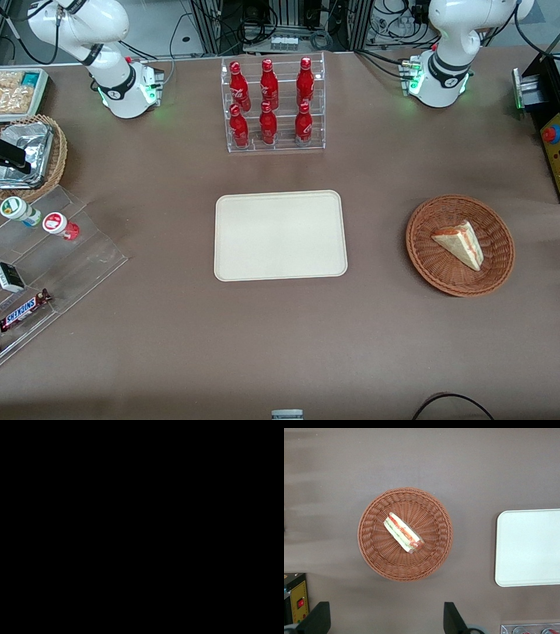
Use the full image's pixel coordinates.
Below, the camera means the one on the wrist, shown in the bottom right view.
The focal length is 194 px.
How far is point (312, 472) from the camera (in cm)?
58.4
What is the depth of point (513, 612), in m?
0.673
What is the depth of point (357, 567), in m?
0.637
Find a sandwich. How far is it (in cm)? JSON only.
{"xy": [405, 533], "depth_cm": 54.8}
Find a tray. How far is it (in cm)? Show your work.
Position in the image: (528, 548)
Endpoints: (527, 510), (527, 585)
Size in the image = 585 - 510 = 75 px
Real size ≈ 25.5 cm
Distance from the camera = focal length * real size / size in the image = 194 * 25.5 / 75 = 66.0 cm
